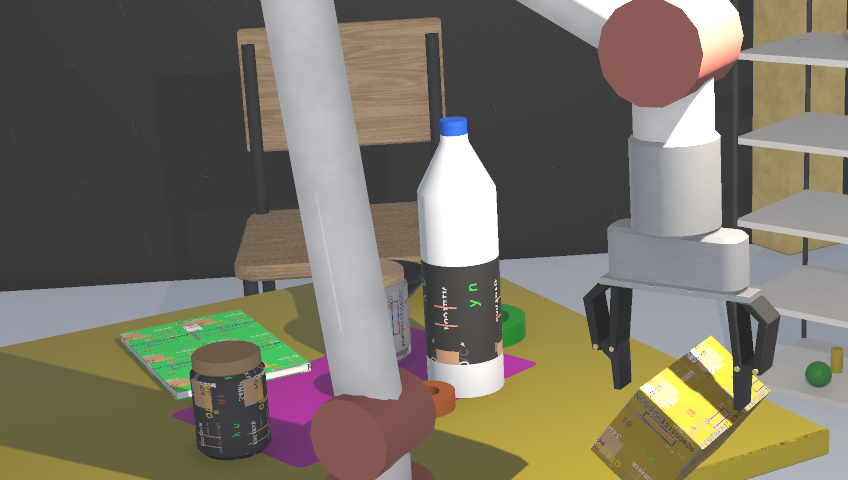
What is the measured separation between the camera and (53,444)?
1.605 m

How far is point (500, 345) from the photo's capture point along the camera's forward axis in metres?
1.677

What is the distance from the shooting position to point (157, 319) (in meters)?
1.996

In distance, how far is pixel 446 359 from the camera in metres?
1.659

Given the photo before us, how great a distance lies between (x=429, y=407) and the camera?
1.383 metres

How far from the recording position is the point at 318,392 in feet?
5.600

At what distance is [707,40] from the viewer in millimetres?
1080

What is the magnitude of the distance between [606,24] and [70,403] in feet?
2.937

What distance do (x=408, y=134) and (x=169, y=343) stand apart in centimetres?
132.1

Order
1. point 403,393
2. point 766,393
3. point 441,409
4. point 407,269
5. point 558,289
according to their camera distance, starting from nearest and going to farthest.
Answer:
point 766,393 → point 403,393 → point 441,409 → point 407,269 → point 558,289

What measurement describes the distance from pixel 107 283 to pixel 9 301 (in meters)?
0.278

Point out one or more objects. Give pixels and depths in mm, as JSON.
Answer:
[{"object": "book", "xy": [185, 336], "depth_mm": 1889}, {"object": "bottle", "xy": [460, 267], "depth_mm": 1623}]

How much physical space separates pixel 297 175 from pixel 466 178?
0.339m

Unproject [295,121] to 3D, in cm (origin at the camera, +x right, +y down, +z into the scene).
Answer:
(-11.2, -10.3, 129.0)

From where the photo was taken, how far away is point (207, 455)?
154.1 centimetres

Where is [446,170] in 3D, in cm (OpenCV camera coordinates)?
(2.5, -7.6, 161.0)

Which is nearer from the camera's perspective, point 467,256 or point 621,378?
point 621,378

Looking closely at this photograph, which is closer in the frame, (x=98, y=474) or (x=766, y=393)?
(x=766, y=393)
